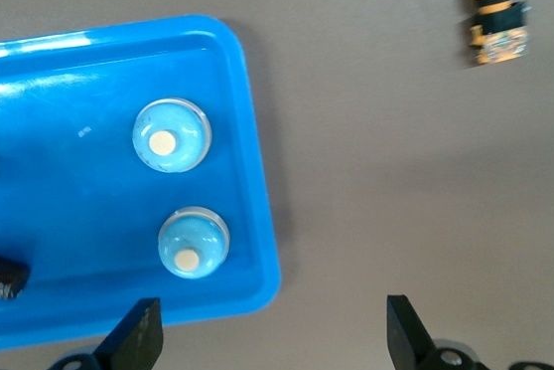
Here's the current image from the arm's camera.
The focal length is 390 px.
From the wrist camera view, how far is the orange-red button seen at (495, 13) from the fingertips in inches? Around 11 in, I'd say.
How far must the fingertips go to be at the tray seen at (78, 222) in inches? roughly 11 in
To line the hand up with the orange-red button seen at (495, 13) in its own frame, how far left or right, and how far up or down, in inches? Move 7 in right and 6 in up.
